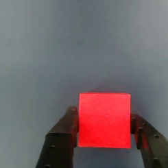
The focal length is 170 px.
Input: How wide does the red cube at column 104, row 119 measure (inches)? Return JSON.
Output: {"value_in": 1.5}
Input: How far off is the red cube at column 104, row 119 from whoever took this picture (inches)? Return JSON.
Output: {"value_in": 4.9}
